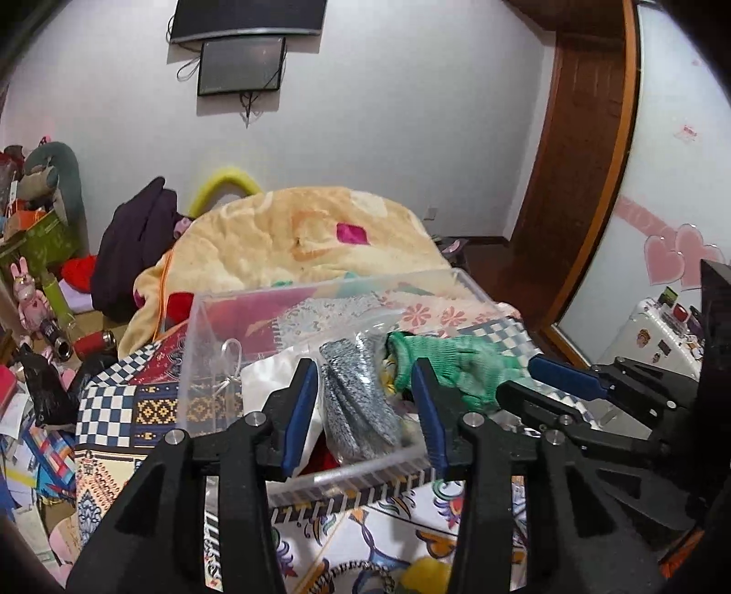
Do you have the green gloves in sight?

yes

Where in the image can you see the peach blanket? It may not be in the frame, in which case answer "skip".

<302, 238>

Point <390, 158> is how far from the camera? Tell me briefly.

It's about 1513 mm away.

